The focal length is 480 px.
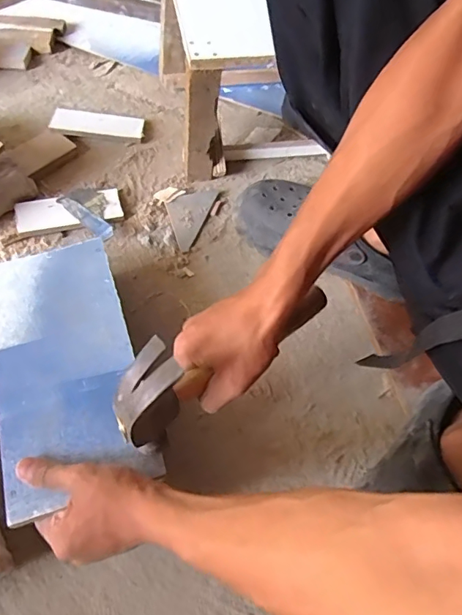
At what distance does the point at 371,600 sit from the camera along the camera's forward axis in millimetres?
232

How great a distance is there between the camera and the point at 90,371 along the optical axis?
0.473 meters

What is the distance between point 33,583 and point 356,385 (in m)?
0.387

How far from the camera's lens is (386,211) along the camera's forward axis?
1.210ft

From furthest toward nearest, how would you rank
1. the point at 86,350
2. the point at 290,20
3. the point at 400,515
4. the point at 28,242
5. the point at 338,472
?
the point at 28,242 > the point at 338,472 > the point at 86,350 > the point at 290,20 > the point at 400,515

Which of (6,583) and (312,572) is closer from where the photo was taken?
(312,572)

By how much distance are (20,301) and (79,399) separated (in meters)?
0.129

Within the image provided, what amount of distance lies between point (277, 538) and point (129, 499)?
0.489 feet

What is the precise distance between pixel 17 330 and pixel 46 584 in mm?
236

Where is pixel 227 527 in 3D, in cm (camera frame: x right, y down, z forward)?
(-0.4, 13.6, 31.6)

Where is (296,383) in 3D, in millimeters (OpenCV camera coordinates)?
(75, 86, 582)

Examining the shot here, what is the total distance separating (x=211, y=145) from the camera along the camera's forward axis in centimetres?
66.9

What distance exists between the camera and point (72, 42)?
859 millimetres

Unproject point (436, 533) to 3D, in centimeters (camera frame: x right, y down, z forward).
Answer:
(8.8, 9.7, 22.7)

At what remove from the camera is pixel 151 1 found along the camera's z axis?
0.905 m

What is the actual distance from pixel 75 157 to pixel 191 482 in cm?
50.8

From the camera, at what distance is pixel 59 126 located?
71.7cm

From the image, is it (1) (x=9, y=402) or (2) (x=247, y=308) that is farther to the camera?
(1) (x=9, y=402)

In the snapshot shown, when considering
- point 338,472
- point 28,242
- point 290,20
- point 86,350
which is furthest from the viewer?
point 28,242

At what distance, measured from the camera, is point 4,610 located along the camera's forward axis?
0.441 metres

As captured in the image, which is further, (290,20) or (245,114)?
(245,114)

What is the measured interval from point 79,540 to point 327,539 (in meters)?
0.222

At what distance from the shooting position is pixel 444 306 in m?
0.405
